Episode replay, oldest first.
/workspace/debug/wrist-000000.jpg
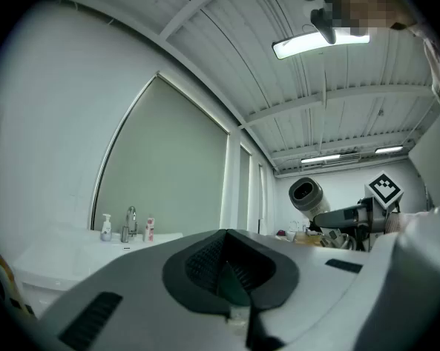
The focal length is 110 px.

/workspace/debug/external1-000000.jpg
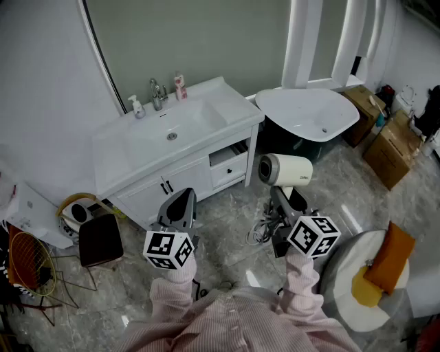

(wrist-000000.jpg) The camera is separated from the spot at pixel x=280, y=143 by 2.63 m.
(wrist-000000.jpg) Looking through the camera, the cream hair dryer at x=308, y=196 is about 0.17 m away.
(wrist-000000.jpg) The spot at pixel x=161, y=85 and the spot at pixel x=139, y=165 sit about 1.03 m from each other.
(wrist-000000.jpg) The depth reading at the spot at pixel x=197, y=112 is 1.52 m.
